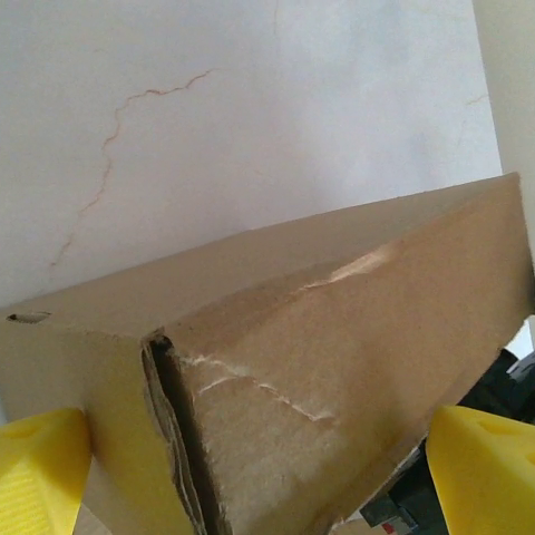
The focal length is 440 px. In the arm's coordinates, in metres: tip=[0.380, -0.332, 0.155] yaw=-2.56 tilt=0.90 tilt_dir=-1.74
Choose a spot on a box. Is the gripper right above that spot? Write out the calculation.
Box: pixel (318, 334)
Spot straight below the gripper: (258, 430)
Offset right in the image ≈ 0.000 m
Offset up in the image ≈ 0.020 m
Image right, in the arm's axes = (cos(yaw), sin(yaw)) = (cos(-2.56), sin(-2.56)) = (-0.836, -0.549)
Image up, in the arm's axes = (-sin(yaw), cos(yaw)) = (0.549, -0.836)
Move = offset right × image right + offset up × image up = 0.000 × (-0.836, -0.549) + 0.020 × (0.549, -0.836) = (0.011, -0.017) m
New position = tip + move = (0.380, -0.332) + (0.011, -0.017) = (0.391, -0.349) m
Length of the move = √(0.011² + (-0.017)²) = 0.02025 m
Lined up (within 0.02 m)? 0.02025 ≥ 0.02, so no
